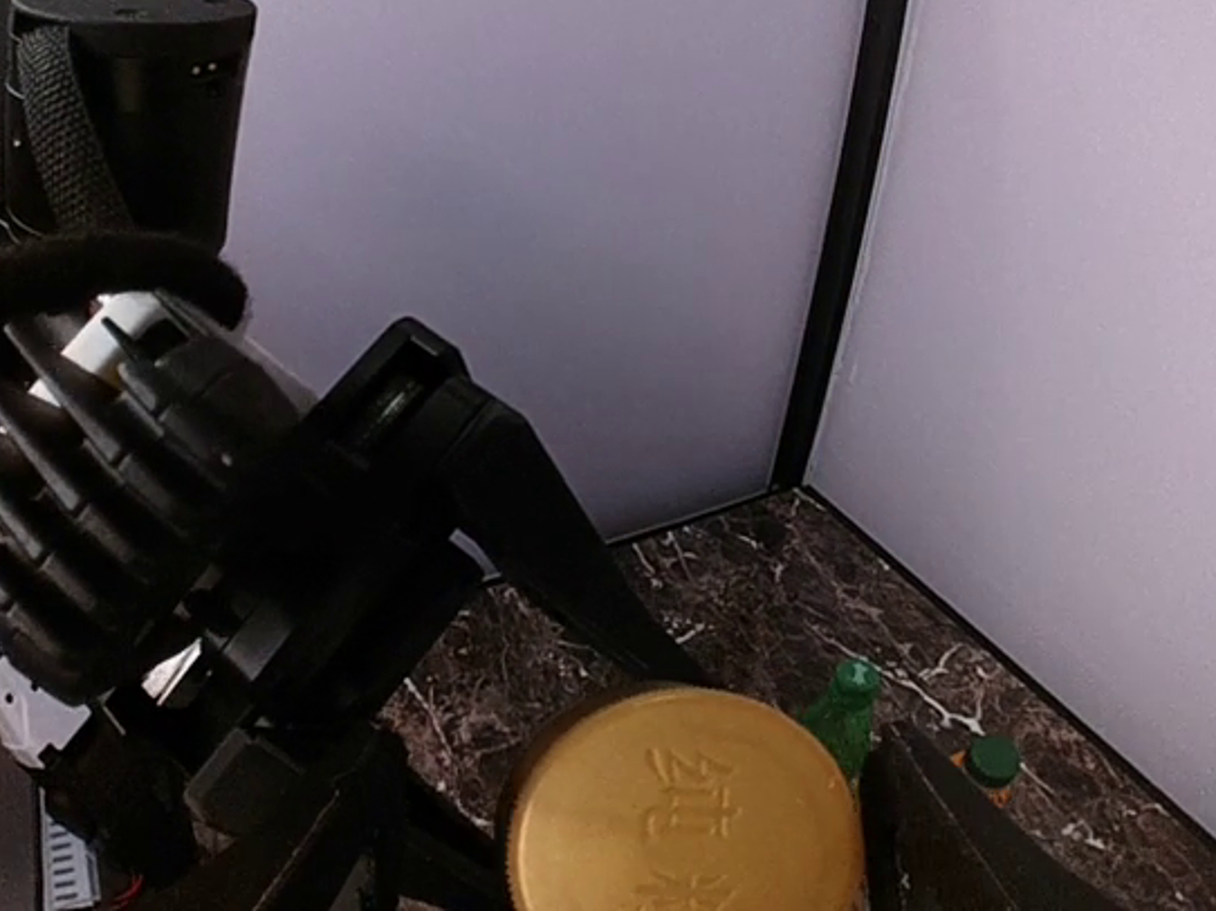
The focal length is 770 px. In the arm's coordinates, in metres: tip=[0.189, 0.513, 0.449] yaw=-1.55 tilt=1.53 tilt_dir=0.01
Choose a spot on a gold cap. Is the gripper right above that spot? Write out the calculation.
Gold cap: at (680, 797)
Going straight down, the gripper lands at: (638, 764)
Gap right in the image: about 0.004 m
Gap up in the image: about -0.012 m
Image right, in the arm's axes = (cos(yaw), sin(yaw)) = (cos(-1.55), sin(-1.55)) = (0.021, -1.000)
Image up, in the arm's axes = (-sin(yaw), cos(yaw)) = (1.000, 0.021)
Move = gap right * image right + gap up * image up = 0.004 * (0.021, -1.000) + (-0.012) * (1.000, 0.021) = (-0.012, -0.004) m
Target = tip + move = (0.189, 0.513) + (-0.012, -0.004) = (0.177, 0.509) m
Distance to move = sqrt((-0.012)^2 + (-0.004)^2) = 0.013 m
Lined up (within 0.02 m)? 0.013 < 0.02, so yes
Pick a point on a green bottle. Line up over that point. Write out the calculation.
Green bottle: at (840, 719)
Going straight down, the gripper lands at: (638, 764)
Gap right in the image: about 0.168 m
Gap up in the image: about 0.241 m
Image right, in the arm's axes = (cos(yaw), sin(yaw)) = (cos(-1.55), sin(-1.55)) = (0.021, -1.000)
Image up, in the arm's axes = (-sin(yaw), cos(yaw)) = (1.000, 0.021)
Move = gap right * image right + gap up * image up = 0.168 * (0.021, -1.000) + 0.241 * (1.000, 0.021) = (0.245, -0.163) m
Target = tip + move = (0.189, 0.513) + (0.245, -0.163) = (0.434, 0.350) m
Distance to move = sqrt(0.245^2 + (-0.163)^2) = 0.294 m
Lined up already (within 0.02 m)? 0.294 >= 0.02, so no
